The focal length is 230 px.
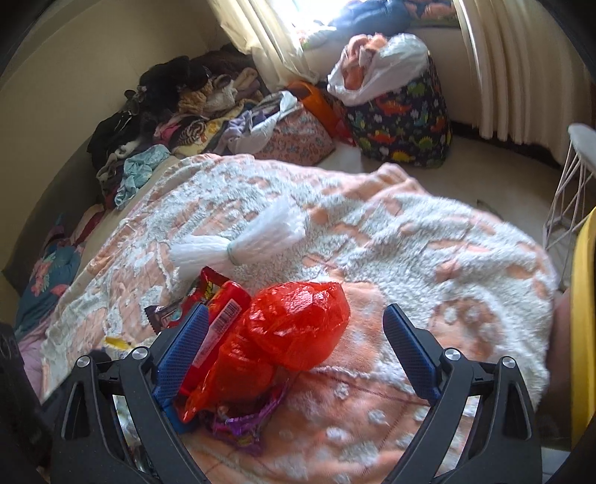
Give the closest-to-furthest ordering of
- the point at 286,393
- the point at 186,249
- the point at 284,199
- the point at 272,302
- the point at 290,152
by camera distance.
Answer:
the point at 272,302 < the point at 286,393 < the point at 284,199 < the point at 186,249 < the point at 290,152

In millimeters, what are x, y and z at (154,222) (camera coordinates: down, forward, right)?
(-47, 422, -307)

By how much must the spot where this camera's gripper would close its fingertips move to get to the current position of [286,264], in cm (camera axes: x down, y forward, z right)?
(-1.9, 7.1, -1.0)

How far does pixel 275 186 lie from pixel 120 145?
154.4cm

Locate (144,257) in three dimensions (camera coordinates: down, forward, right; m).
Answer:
(0.022, 0.332, -0.264)

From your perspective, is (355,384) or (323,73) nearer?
(355,384)

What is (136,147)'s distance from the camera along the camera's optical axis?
44.52 inches

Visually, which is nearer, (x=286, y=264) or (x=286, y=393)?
(x=286, y=393)

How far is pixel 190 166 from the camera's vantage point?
506 mm

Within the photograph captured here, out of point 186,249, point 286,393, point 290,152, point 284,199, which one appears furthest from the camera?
point 290,152

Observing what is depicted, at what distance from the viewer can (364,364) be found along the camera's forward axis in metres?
0.122

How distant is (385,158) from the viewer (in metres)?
0.989

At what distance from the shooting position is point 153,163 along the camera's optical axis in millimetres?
1004

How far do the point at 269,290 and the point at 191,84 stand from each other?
62.47 inches

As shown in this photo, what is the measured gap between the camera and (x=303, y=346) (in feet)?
0.305

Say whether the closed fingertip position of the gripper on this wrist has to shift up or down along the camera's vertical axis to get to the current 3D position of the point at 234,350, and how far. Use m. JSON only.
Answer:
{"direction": "down", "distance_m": 0.019}

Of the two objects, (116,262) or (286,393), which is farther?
(116,262)

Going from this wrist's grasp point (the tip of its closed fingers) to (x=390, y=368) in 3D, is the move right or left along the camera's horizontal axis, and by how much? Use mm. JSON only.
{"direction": "right", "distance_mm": 55}

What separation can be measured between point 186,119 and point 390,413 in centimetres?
167.6

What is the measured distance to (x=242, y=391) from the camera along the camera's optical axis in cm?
10.3

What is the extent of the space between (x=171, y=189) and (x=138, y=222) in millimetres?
126

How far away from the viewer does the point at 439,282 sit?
134mm

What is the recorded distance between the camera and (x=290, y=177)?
28.9 cm

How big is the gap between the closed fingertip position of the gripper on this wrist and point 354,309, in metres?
0.044

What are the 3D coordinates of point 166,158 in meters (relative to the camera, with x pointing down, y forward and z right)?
(-0.497, 1.093, -0.750)

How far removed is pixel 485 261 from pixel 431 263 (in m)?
0.043

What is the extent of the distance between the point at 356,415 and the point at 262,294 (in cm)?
9.1
